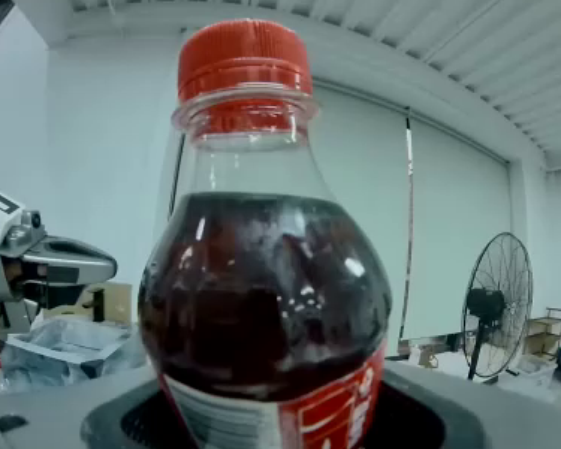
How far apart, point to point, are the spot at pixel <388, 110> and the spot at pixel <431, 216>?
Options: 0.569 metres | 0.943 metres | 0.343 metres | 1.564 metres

0.943 metres

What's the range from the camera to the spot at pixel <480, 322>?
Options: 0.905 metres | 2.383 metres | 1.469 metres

0.905 metres

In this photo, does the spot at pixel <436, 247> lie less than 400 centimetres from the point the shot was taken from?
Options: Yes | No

Yes

